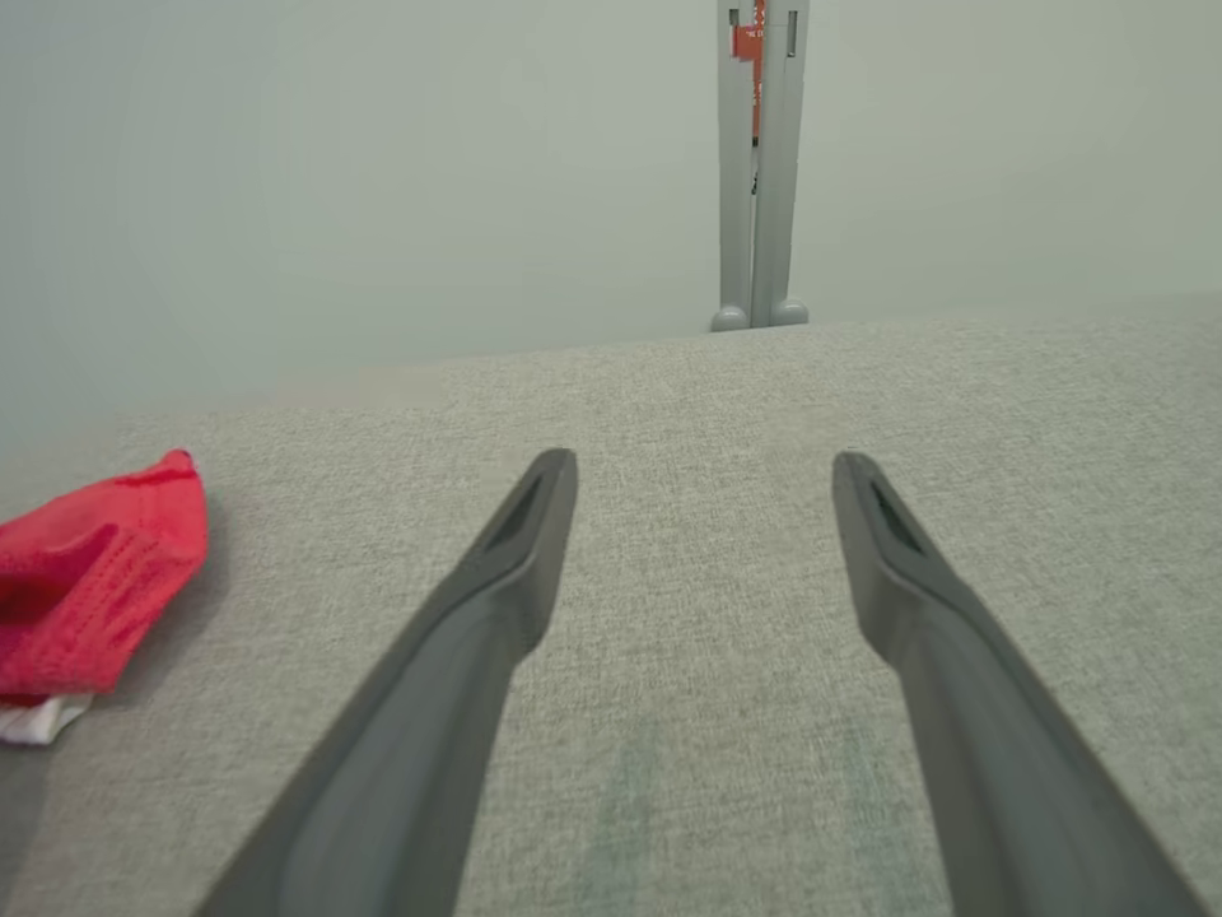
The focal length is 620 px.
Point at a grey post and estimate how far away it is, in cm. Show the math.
Position in the image: (772, 166)
Opposite edges: (719, 166), (797, 166)
Size in pixels = 797 - 719 = 78 px
Real size ≈ 7.4 cm
Distance = focal length × real size / size in pixels = 620 × 7.4 / 78 = 58.8 cm
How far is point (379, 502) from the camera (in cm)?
21.4
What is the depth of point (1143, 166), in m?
0.64
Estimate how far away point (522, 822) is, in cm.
12.9
